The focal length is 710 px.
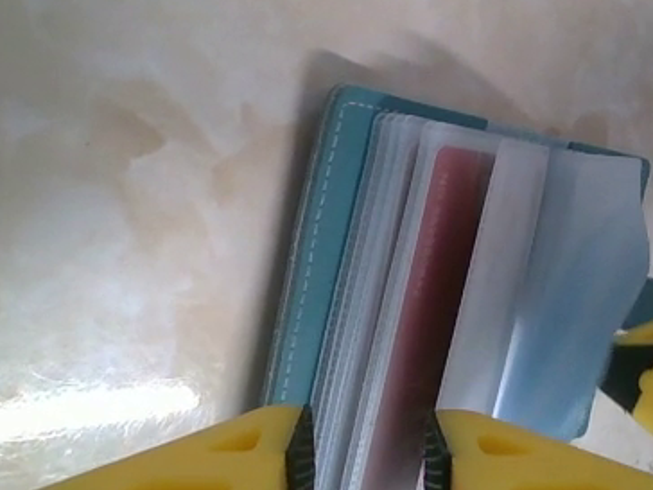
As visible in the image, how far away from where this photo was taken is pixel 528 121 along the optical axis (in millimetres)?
195

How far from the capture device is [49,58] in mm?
107

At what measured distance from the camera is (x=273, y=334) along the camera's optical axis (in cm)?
15.4

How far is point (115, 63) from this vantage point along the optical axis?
0.113 metres

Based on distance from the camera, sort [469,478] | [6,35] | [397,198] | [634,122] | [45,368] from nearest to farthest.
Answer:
[469,478]
[6,35]
[45,368]
[397,198]
[634,122]

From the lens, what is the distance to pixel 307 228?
142mm

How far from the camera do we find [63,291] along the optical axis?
0.392ft

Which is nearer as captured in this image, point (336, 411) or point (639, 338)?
point (336, 411)

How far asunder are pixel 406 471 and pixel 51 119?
114 millimetres

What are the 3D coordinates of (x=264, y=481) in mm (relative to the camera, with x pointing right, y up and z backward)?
(-6, -23, -72)

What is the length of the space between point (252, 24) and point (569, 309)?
12.4 centimetres

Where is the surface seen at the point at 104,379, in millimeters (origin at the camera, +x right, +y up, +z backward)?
(-39, -24, -130)

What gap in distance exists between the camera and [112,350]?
0.129m

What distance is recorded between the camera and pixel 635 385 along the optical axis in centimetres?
20.5

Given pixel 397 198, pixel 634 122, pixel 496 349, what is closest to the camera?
pixel 397 198

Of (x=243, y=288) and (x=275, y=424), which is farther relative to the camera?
(x=243, y=288)

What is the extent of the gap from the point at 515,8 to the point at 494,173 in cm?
4.8

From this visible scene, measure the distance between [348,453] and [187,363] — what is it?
0.042m

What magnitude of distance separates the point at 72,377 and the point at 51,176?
3.6 cm

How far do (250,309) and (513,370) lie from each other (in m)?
0.090

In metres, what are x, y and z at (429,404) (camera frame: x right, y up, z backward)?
(0.025, -0.038, -0.171)

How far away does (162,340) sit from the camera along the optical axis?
0.445 ft

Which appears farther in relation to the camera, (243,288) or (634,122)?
(634,122)
